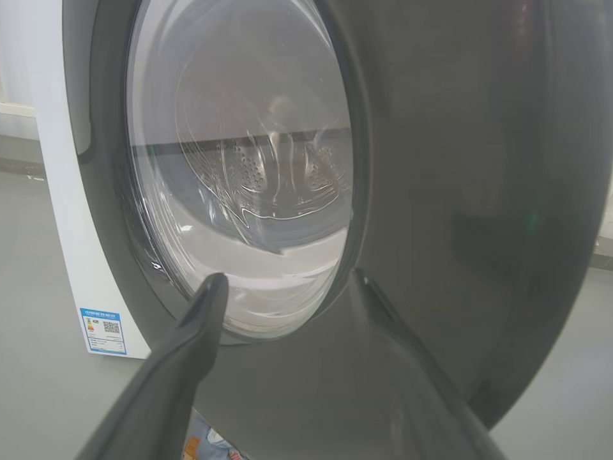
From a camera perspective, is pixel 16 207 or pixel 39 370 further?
pixel 16 207

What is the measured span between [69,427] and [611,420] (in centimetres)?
113.7

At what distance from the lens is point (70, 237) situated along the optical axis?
1.484 feet

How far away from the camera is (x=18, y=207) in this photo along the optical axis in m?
1.005

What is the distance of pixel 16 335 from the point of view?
1.938 feet

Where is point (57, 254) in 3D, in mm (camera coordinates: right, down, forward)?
(-693, 68, 829)

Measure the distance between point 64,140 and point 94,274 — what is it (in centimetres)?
21.2

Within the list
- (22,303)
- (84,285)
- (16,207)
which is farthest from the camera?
(16,207)

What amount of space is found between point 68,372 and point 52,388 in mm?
37

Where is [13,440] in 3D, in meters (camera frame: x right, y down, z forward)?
(-0.454, 0.324, 0.428)

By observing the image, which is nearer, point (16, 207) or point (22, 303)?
point (22, 303)

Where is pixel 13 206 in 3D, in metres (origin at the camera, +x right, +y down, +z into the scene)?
(-1.002, -0.084, 1.011)

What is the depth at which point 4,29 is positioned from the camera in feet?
3.426

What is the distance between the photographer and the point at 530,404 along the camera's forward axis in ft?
2.292

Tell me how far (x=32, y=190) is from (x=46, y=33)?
1.088m

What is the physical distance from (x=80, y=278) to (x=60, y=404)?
22.9cm

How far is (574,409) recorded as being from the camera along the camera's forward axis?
70.6cm

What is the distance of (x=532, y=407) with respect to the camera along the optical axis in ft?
2.262

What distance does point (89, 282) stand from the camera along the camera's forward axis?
0.490 m

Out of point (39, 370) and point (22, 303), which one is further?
point (22, 303)

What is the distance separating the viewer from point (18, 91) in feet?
3.766

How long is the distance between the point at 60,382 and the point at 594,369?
51.28 inches

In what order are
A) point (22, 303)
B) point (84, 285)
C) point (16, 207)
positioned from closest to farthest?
point (84, 285) < point (22, 303) < point (16, 207)
